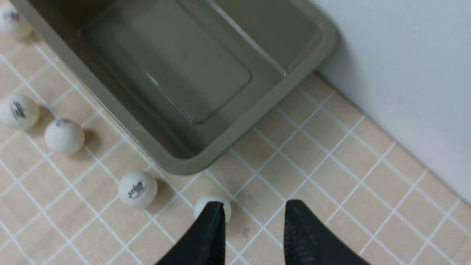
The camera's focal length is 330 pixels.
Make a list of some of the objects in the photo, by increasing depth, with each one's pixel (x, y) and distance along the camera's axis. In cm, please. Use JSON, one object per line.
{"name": "white ping pong ball", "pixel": [138, 189], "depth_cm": 34.3}
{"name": "white ping pong ball", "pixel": [64, 136], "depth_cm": 36.1}
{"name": "white ping pong ball", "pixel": [20, 112], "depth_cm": 36.8}
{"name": "gray plastic bin", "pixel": [186, 79], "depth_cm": 43.0}

